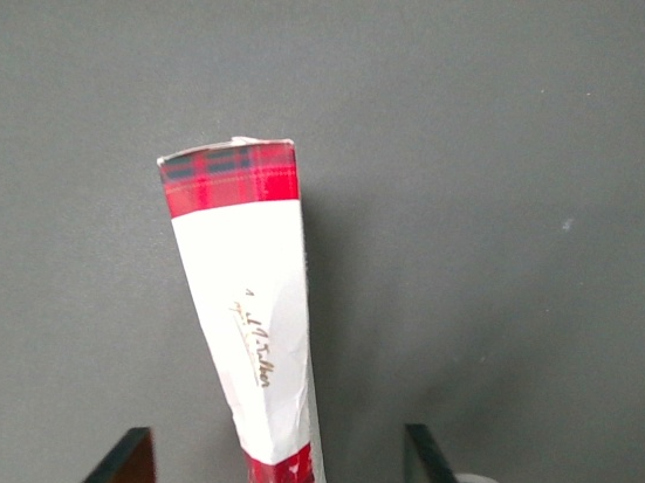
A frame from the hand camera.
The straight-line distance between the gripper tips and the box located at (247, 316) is 58mm.
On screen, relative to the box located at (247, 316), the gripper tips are lower.
